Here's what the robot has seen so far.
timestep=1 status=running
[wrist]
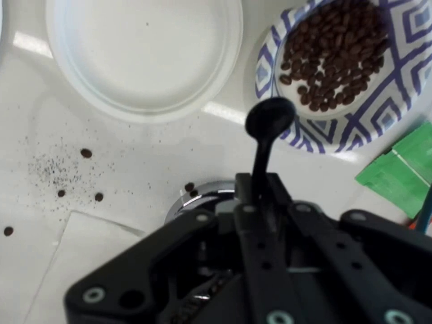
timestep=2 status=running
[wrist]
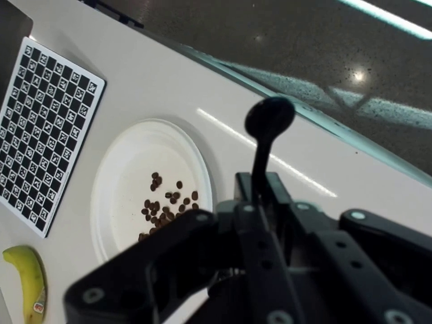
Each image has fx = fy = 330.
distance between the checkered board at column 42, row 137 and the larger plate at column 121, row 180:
21.9 cm.
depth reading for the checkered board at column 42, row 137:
56.5 cm.
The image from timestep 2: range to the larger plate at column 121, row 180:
45.1 cm.
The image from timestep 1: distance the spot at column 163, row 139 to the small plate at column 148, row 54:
8.0 cm.
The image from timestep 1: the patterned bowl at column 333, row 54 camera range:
29.8 cm.
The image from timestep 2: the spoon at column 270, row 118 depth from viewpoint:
13.8 cm.
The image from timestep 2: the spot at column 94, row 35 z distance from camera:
55.1 cm.
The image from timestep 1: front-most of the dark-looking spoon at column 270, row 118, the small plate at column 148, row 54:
The dark-looking spoon.
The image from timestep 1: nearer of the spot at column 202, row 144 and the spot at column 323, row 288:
The spot at column 323, row 288.
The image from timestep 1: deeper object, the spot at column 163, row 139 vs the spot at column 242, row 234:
The spot at column 163, row 139.
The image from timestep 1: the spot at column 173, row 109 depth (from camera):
29.0 cm.
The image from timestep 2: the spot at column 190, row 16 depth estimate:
177.3 cm.
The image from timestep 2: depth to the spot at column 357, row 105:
120.8 cm.
